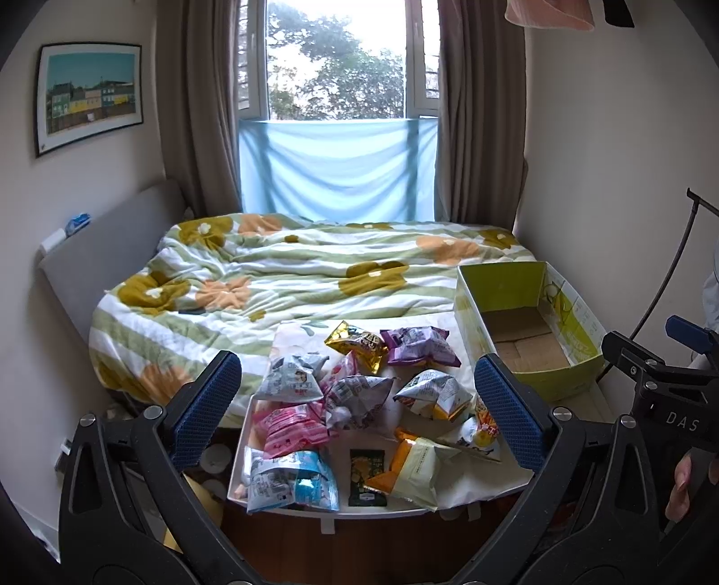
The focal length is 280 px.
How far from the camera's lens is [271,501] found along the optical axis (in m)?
0.255

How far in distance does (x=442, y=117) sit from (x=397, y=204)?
0.609 meters

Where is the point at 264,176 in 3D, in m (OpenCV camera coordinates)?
(-0.569, -0.596, 1.519)

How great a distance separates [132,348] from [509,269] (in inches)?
45.66

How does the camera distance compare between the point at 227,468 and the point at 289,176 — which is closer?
the point at 227,468

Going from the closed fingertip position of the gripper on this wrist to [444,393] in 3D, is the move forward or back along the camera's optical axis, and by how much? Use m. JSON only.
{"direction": "forward", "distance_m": 0.249}

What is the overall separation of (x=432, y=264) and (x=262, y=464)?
1.003 m

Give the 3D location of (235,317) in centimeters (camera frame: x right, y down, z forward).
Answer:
(-45.1, 15.0, 92.5)

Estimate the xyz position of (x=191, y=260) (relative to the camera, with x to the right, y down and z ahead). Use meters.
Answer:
(-0.745, -0.071, 1.066)

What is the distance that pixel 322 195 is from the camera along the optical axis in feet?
5.242

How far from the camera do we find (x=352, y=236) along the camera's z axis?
1343 mm

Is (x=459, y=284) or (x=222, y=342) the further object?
(x=222, y=342)

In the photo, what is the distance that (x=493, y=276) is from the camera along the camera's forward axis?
587mm

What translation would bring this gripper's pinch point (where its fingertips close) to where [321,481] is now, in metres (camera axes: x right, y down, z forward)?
(-0.050, 0.231, 0.154)

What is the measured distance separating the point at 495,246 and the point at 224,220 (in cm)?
139.4

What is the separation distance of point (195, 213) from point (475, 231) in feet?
5.386

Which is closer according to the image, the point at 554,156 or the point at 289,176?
the point at 554,156

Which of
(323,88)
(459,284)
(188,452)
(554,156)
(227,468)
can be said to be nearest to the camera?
(188,452)

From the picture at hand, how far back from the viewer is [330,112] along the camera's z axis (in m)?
1.409

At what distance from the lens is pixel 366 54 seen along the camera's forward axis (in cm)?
124.7

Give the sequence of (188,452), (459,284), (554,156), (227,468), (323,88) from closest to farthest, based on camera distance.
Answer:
(188,452) → (459,284) → (227,468) → (554,156) → (323,88)

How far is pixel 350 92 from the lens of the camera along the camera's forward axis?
136.3cm

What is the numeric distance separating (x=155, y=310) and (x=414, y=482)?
3.343ft

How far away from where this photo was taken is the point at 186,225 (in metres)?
1.187

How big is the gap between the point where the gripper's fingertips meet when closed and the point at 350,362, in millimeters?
355

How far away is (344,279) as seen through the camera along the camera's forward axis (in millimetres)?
1097

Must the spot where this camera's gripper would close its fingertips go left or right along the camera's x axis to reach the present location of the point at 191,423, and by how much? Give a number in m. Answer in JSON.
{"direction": "left", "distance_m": 0.055}
